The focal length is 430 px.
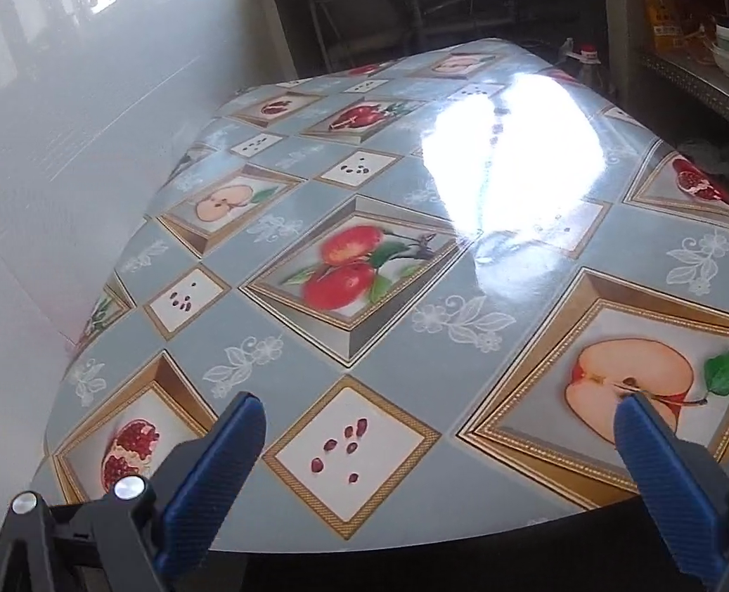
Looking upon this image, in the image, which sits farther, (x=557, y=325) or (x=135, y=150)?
(x=135, y=150)

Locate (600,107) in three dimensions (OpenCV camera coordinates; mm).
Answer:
(245, -202, 379)

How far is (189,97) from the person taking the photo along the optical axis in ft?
2.21

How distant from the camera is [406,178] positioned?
0.37 m

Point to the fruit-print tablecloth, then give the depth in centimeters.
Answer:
[405,257], 29.6 centimeters

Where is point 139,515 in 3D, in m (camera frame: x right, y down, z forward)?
(-0.043, 0.040, 0.064)

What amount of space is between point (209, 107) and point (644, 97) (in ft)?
3.69

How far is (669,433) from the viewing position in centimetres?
7.6

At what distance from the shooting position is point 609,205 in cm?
27.1

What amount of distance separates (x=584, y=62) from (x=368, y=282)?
3.541 ft

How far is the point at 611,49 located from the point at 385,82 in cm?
83.1

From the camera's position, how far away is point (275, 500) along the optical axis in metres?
0.20

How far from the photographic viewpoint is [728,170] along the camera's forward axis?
0.84 meters

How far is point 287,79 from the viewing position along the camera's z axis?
1.24 meters

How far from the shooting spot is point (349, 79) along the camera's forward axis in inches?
26.98

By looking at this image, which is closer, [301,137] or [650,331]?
[650,331]

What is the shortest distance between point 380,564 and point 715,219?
296mm

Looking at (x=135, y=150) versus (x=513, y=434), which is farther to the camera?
(x=135, y=150)
